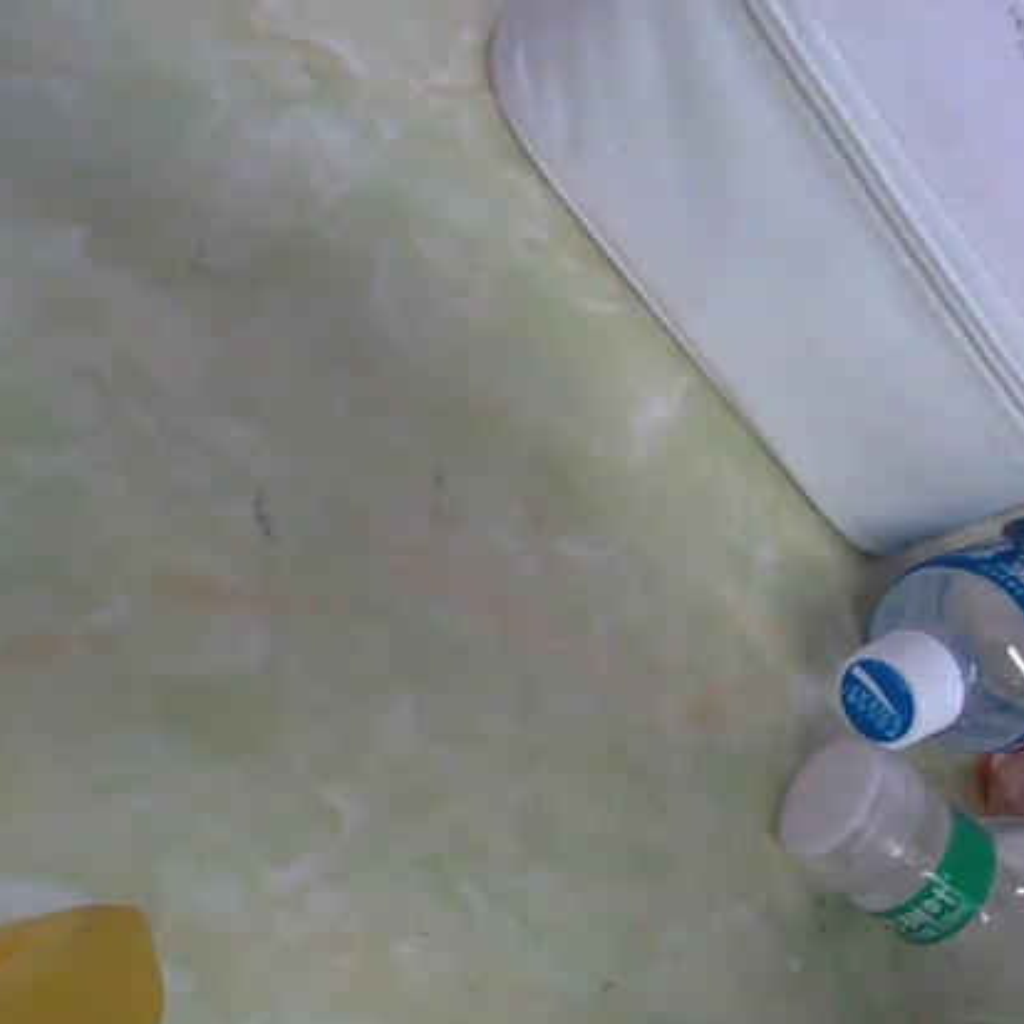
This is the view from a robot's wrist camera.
<question>Looking at the white cap at pixel (901, 688), how wide is it? Tell me briefly.</question>
<answer>Around 35 mm across.</answer>
<question>Depth to the white cap at pixel (901, 688), please. Answer in a sentence.</question>
<answer>I'd say 266 mm.</answer>
<question>depth of the blue-capped bottle at pixel (993, 638)
Tell me briefly.</question>
<answer>Depth: 283 mm.</answer>
